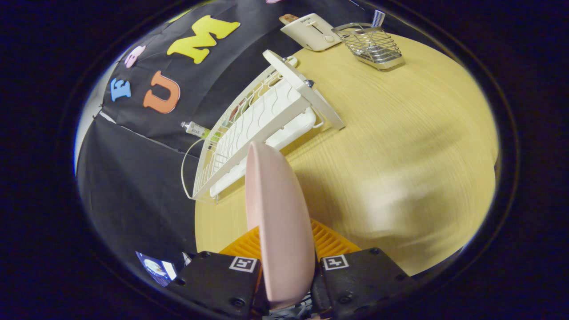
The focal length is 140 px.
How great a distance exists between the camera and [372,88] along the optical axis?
147 millimetres

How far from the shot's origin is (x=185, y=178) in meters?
0.803

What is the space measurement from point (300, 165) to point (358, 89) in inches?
6.23

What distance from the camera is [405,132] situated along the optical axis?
0.340 ft

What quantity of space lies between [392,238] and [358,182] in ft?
0.243

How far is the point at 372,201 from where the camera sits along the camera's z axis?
11.0 cm

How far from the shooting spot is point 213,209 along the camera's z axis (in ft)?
1.286

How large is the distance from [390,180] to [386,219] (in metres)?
0.041

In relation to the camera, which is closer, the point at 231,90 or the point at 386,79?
the point at 386,79

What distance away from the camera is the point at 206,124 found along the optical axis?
801 millimetres

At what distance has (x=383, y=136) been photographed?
122 millimetres

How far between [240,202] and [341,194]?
8.72 inches

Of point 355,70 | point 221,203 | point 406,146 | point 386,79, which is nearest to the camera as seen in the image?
point 406,146

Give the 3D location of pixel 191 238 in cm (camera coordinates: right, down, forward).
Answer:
(-60.4, 53.6, 60.9)

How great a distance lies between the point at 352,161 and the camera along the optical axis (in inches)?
5.55

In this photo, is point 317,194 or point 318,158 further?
point 318,158

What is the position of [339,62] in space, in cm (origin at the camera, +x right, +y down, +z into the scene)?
(11.3, -25.6, 22.1)

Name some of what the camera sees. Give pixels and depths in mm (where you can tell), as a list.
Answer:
- wire basket (374, 47)
- dish rack (253, 129)
- white toaster (311, 32)
- black cloth wall (129, 186)
- small tube (196, 129): 527 mm
- pale wooden bench (400, 146): 105 mm
